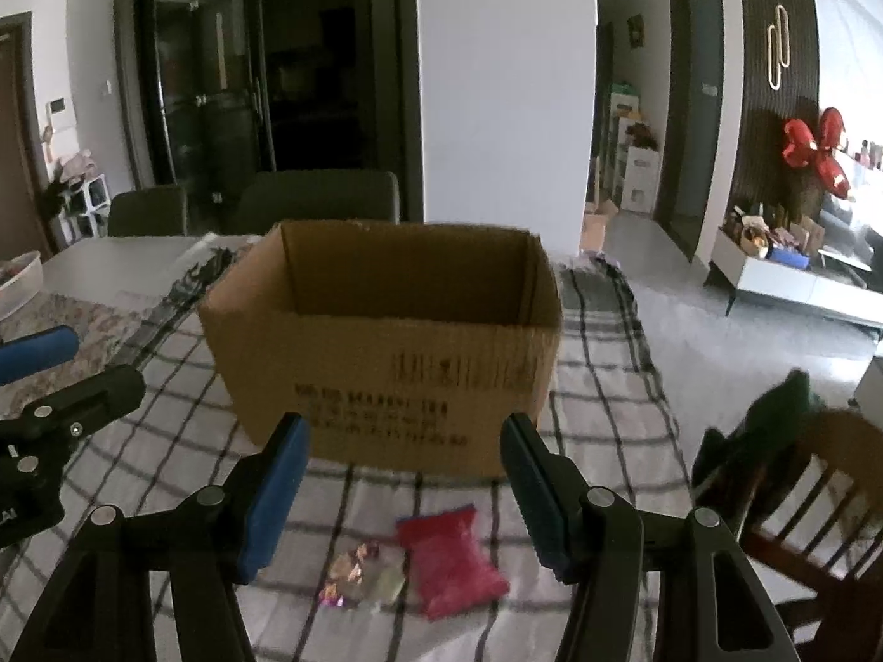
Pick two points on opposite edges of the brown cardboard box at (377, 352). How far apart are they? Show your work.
Real size ~ 19.9 cm
Edges: (370, 464), (386, 223)
Size in pixels = sqrt((386 - 370)**2 + (464 - 223)**2) = 242 px
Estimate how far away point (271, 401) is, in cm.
26.6
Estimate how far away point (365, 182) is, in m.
0.712
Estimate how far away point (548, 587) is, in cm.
20.1
